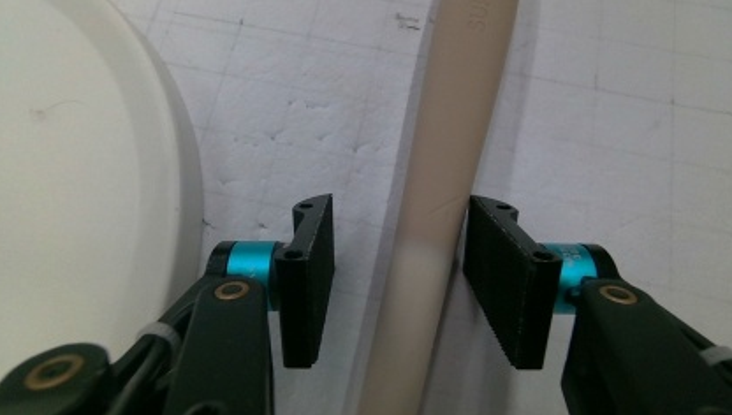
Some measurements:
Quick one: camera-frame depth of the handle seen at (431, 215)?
9.1 centimeters
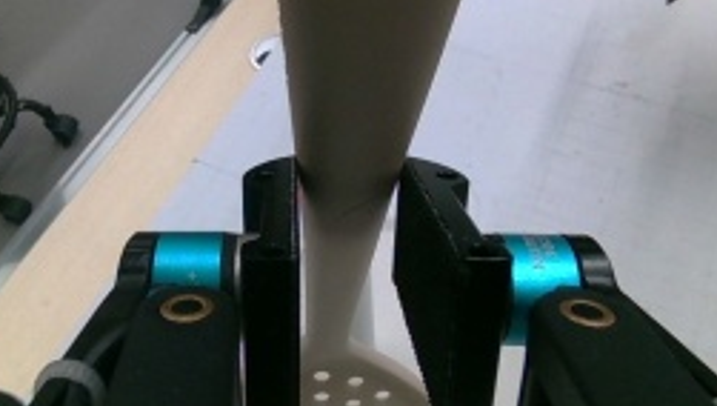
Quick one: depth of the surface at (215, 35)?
60.8 centimeters
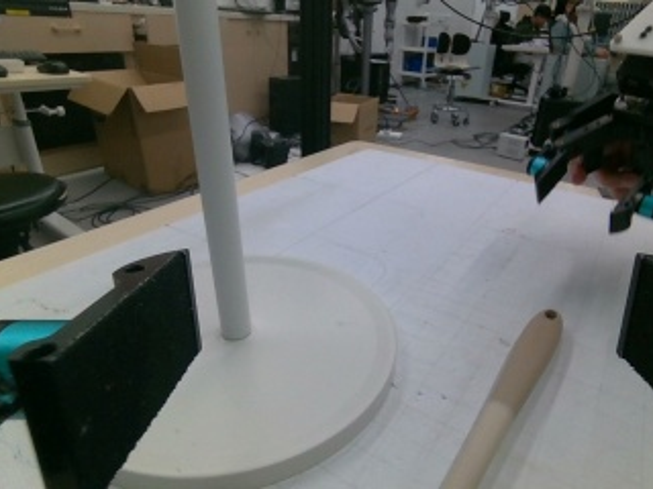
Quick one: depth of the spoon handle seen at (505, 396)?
25.0 centimeters
